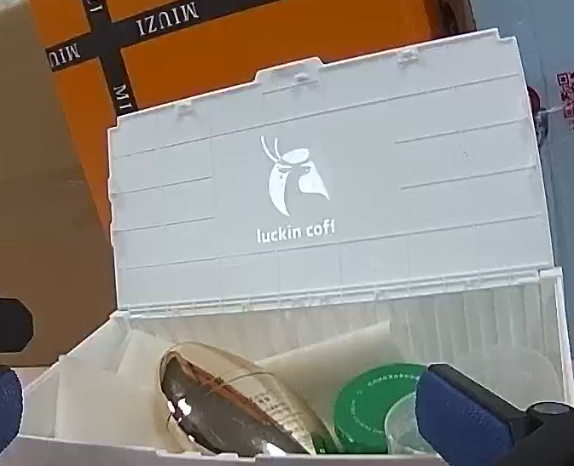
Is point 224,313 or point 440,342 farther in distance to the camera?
point 224,313

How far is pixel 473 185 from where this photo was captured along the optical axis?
25.1 cm

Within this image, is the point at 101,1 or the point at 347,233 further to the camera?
the point at 101,1

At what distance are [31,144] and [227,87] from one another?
0.193 metres

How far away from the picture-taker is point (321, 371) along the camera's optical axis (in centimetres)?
26.0

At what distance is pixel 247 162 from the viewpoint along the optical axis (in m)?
0.293

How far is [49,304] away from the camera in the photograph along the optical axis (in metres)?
0.479

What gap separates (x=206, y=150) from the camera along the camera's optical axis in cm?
30.1

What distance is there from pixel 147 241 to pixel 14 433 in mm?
196

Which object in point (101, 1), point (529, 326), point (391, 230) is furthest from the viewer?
point (101, 1)

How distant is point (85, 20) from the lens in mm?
321

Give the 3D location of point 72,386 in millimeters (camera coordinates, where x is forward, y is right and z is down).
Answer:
(257, -90, 66)

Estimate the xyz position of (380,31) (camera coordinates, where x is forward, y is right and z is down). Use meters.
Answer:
(0.274, 0.043, -0.090)

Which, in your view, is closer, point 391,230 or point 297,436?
point 297,436

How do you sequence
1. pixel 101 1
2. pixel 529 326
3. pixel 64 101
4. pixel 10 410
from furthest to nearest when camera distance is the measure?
pixel 64 101 → pixel 101 1 → pixel 529 326 → pixel 10 410

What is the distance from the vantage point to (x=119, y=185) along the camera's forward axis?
320 millimetres

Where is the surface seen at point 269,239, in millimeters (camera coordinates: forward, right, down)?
(286, -8, 3)

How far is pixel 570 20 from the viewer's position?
0.922 feet

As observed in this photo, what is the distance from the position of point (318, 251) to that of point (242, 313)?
0.045 metres

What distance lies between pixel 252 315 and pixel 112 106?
0.470 feet

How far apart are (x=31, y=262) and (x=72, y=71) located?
19.0 cm

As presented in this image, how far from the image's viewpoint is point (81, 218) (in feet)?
1.434
